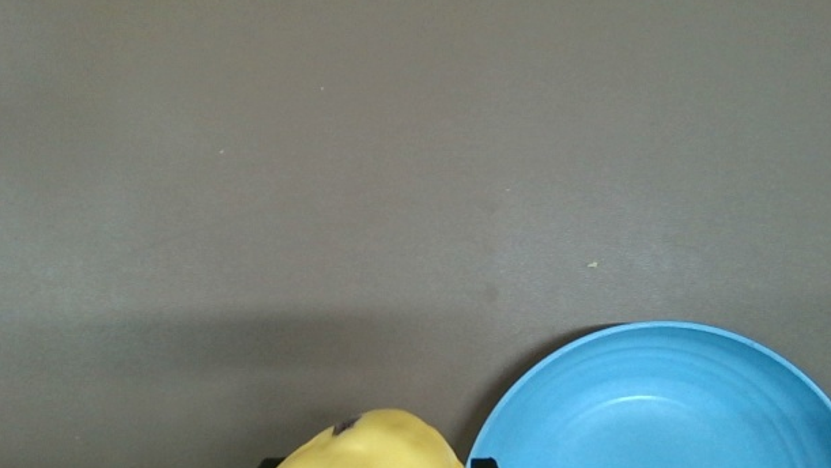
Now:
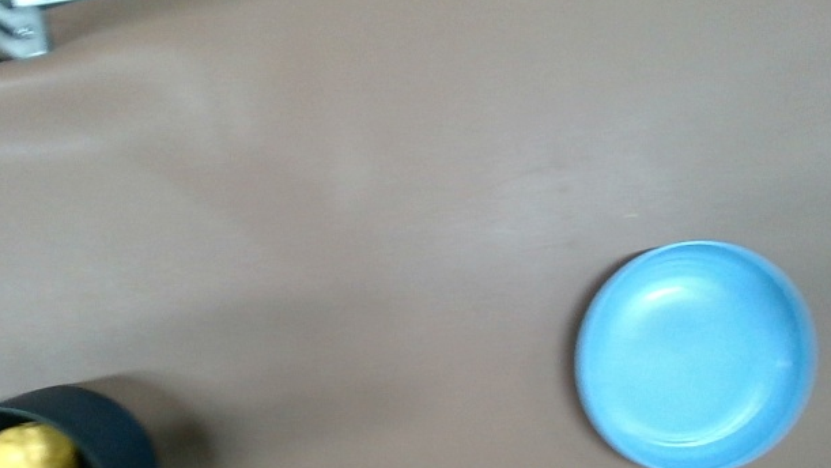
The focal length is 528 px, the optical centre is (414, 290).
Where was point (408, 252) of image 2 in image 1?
[233, 261]
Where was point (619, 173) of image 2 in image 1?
[590, 191]
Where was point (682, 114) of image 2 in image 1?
[708, 114]
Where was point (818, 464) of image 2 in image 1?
out of view
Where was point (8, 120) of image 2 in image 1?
out of view
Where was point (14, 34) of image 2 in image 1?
out of view
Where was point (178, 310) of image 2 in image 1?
out of view
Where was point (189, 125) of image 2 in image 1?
out of view
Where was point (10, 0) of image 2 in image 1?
out of view
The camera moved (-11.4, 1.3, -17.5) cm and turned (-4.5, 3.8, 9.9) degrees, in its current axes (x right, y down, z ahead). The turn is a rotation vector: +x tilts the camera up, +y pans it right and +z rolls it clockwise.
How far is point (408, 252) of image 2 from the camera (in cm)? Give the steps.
In image 1: (233, 261)
Lens distortion: small
Without the rotation = (233, 261) rotated by (4.5, -3.8, -9.9) degrees = (186, 254)
Parallax in x = 186 - 408 = -222 px
Pixels from centre = 186 - 414 = -228 px
Depth = (focal length * move right - pixels from centre * move ahead) / parallax = (528 * (-11.4) - (-228) * (-17.5)) / (-222) = (-6019.2 - 3990) / (-222) = -10009.2 / (-222) = 45.1 cm
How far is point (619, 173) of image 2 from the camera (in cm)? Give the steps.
In image 1: (590, 191)
Lens distortion: small
Without the rotation = (590, 191) rotated by (4.5, -3.8, -9.9) degrees = (532, 124)
Parallax in x = 532 - 619 = -87 px
Pixels from centre = 532 - 414 = 118 px
Depth = (focal length * move right - pixels from centre * move ahead) / parallax = (528 * (-11.4) - 118 * (-17.5)) / (-87) = (-6019.2 - (-2065)) / (-87) = -3954.2 / (-87) = 45.5 cm
